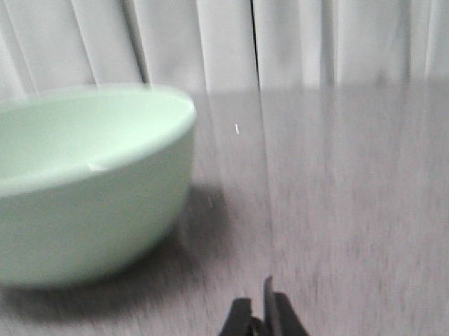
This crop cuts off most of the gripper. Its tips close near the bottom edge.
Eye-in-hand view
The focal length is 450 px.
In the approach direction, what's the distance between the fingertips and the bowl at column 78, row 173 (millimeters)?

Approx. 125 mm.

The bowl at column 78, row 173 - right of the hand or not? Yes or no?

no

